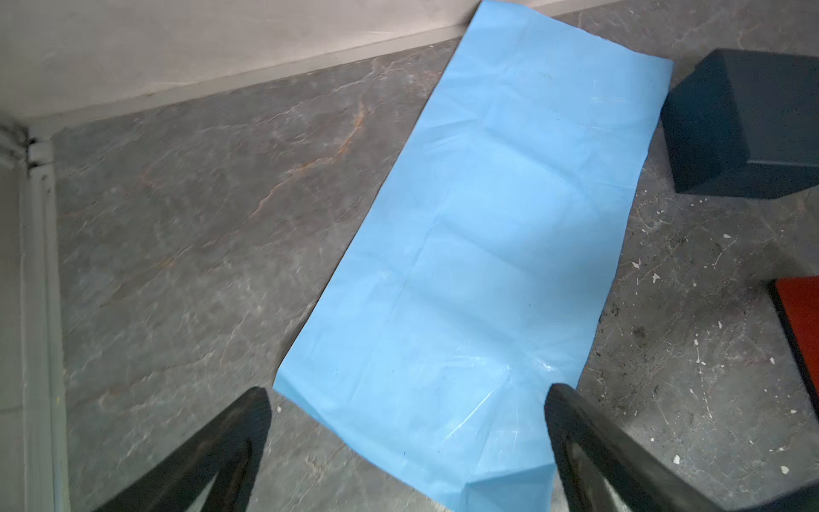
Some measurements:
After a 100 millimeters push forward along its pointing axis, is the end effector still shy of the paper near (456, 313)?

yes

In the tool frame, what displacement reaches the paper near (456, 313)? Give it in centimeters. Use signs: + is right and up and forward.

[5.0, -10.6, 17.4]

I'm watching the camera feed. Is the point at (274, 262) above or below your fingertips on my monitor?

above

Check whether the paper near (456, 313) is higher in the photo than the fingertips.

yes

